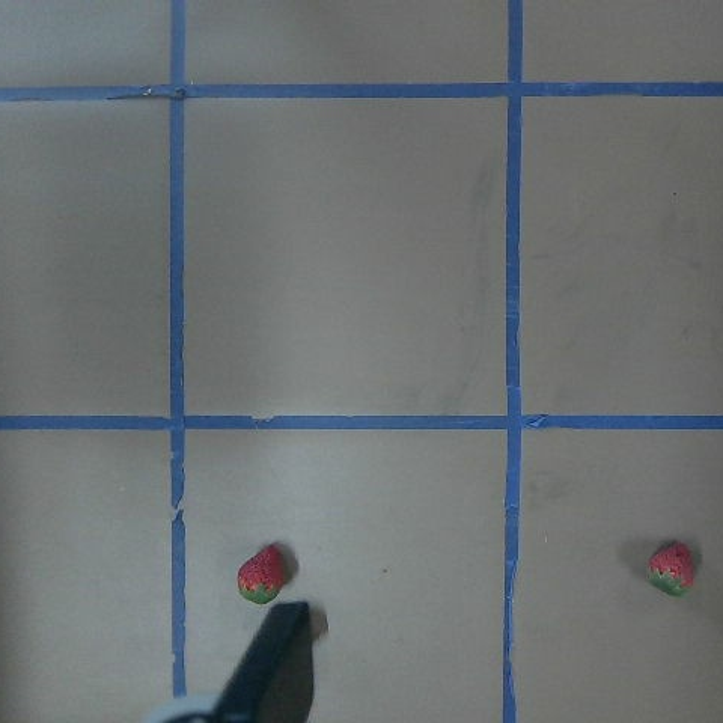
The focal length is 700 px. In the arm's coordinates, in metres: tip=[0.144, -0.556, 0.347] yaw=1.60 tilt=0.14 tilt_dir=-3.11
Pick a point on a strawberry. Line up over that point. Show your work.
Strawberry: at (261, 576)
Going straight down, the gripper lands at: (490, 459)
Offset right in the image ≈ -0.160 m
Offset up in the image ≈ -0.073 m
Image right, in the arm's axes = (cos(yaw), sin(yaw)) = (cos(1.60), sin(1.60)) = (-0.029, 1.000)
Image up, in the arm's axes = (-sin(yaw), cos(yaw)) = (-1.000, -0.029)
Move = offset right · image right + offset up · image up = -0.160 · (-0.029, 1.000) + (-0.073) · (-1.000, -0.029) = (0.078, -0.158) m
New position = tip + move = (0.144, -0.556) + (0.078, -0.158) = (0.222, -0.714) m
Distance to move = √(0.078² + (-0.158)²) = 0.176 m
Lined up before the move (within 0.02 m)? 0.176 ≥ 0.02, so no
